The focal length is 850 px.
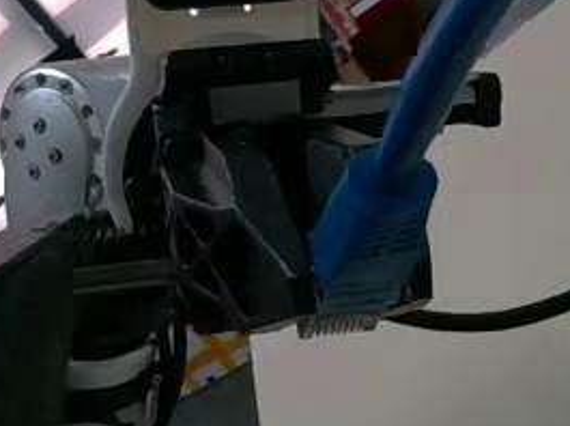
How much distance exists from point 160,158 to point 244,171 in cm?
2.5

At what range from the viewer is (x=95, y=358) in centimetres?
32.3

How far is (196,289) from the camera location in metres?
0.177

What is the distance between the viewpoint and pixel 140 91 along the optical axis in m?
0.199

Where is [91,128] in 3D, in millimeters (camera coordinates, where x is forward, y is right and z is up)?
(273, -63, 27)

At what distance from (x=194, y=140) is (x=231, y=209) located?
0.037 m

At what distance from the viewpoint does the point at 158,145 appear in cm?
19.1

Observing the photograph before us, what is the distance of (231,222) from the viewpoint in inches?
6.24

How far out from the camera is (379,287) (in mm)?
122

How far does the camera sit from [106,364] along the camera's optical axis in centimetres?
32.7

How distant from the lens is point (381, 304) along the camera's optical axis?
5.07 inches

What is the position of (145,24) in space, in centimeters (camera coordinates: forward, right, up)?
(18.8, -3.1, 4.2)

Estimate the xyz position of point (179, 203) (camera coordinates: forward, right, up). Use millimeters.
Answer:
(176, -22, 2)

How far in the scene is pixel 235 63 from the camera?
198 mm
